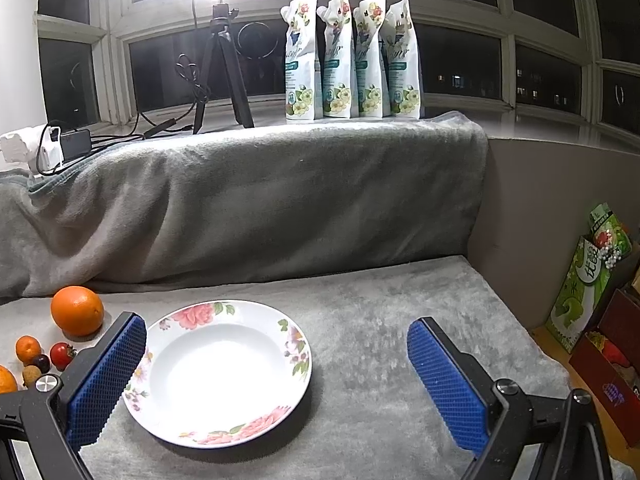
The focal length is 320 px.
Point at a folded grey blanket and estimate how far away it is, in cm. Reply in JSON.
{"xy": [231, 202], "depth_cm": 37.9}
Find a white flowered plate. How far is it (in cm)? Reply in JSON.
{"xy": [220, 371], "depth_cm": 28.7}
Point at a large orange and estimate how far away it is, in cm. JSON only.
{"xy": [77, 310], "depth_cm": 31.9}
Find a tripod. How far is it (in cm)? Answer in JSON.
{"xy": [236, 81], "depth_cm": 41.7}
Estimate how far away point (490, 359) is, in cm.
24.7
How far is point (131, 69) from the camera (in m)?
1.00
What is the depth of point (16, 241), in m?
0.39
